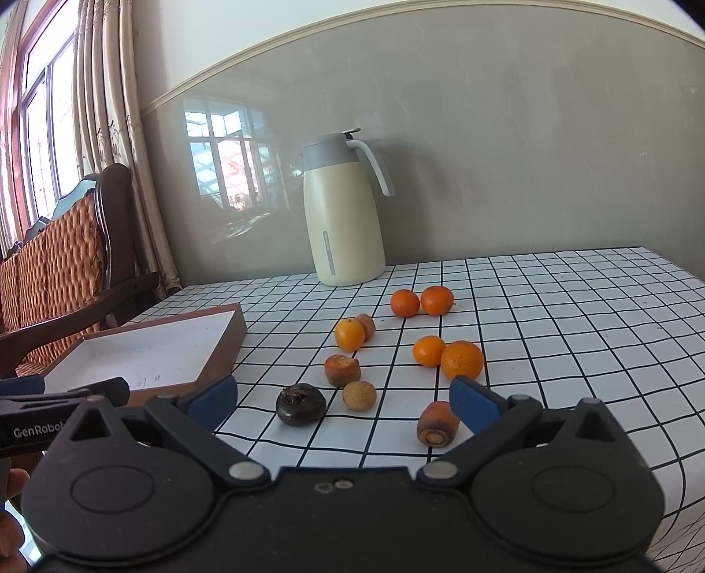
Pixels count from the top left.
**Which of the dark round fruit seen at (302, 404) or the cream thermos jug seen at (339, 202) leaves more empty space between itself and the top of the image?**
the dark round fruit

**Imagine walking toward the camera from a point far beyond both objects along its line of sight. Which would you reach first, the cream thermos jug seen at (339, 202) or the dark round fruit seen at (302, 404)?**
the cream thermos jug

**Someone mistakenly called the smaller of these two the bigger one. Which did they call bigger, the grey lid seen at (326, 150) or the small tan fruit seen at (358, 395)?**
the small tan fruit

